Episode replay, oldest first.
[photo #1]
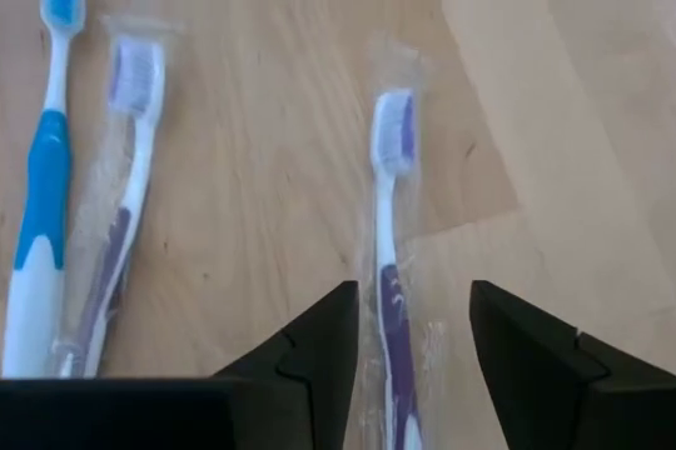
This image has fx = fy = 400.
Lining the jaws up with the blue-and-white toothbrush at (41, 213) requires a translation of 5.1 inches to the left and 0.4 inches up.
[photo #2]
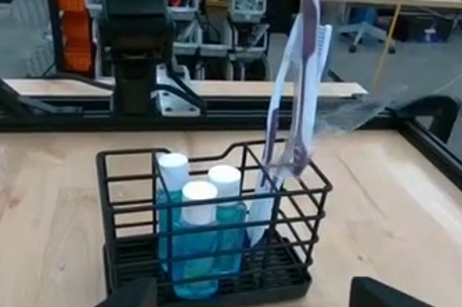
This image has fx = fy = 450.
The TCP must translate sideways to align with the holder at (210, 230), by 0.4 inches to the left.
